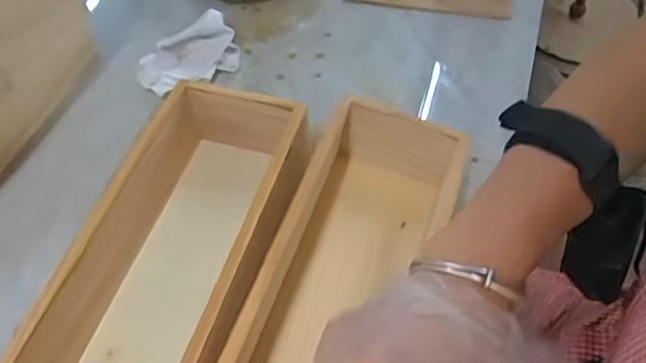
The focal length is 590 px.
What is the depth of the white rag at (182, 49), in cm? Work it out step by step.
Edge pixels: (142, 87), (232, 29)
Actual size: about 9.8 cm
Size in the image = sqrt((232 - 142)^2 + (87 - 29)^2) = 107 px
Distance from the camera = focal length * actual size / size in the image = 590 * 9.8 / 107 = 54.0 cm
